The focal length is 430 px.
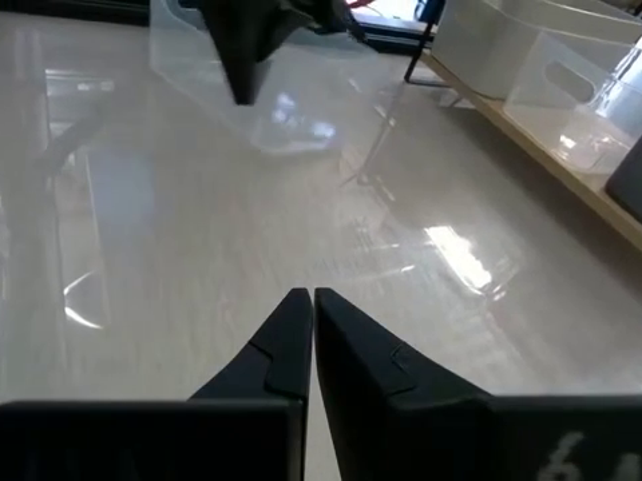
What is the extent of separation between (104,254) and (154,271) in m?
0.03

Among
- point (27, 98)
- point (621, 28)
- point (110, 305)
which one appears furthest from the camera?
point (621, 28)

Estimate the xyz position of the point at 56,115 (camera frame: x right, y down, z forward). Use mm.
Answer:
(-214, -102, 331)

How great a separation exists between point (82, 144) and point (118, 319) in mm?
167

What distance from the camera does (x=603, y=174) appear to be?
16.57 inches

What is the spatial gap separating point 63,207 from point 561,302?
36.6 centimetres

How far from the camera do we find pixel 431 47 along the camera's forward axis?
542 millimetres

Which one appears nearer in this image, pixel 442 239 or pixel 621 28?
pixel 442 239

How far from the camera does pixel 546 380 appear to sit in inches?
11.26

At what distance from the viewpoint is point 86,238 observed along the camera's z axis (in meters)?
0.25

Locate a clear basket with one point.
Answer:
(296,112)

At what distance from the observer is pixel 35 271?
0.739ft

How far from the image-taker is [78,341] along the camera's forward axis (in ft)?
0.67

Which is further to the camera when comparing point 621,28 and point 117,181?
point 621,28

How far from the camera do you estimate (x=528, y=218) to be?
43.2 centimetres

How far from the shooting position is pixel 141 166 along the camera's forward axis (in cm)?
31.6

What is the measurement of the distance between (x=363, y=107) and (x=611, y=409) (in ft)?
1.65

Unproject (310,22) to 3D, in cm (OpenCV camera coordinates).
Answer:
(-0.9, -17.3, 34.4)
